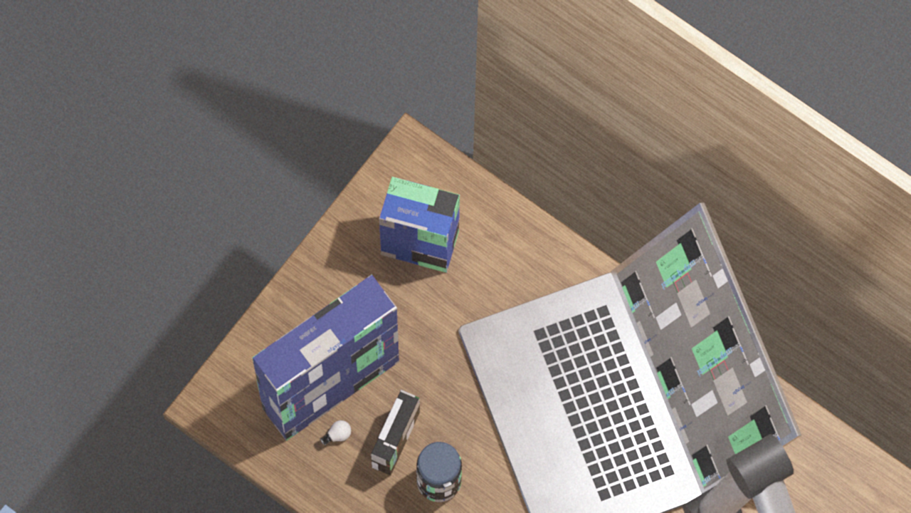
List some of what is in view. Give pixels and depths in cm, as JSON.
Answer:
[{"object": "box", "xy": [396, 432], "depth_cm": 423.5}]

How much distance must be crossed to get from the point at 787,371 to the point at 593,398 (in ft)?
2.41

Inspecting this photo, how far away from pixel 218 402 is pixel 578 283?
0.54 m

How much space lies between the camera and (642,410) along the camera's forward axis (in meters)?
4.32

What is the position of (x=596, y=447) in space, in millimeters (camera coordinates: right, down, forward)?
(197, 265, 4302)

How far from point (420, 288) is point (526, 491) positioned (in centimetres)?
33.3

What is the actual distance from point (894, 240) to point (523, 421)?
0.57m

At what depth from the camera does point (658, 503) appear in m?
4.28

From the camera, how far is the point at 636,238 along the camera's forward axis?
16.118ft

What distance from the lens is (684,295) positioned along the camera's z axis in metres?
4.27

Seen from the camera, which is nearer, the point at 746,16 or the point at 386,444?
the point at 386,444

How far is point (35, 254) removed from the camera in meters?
5.11

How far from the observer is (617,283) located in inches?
172.14

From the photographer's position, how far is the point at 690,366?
427.2 centimetres

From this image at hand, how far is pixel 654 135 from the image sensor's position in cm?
446.4

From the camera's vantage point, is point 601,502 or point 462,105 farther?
point 462,105

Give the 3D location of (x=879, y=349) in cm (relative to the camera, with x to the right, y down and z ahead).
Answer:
(63.1, 13.8, 459.8)
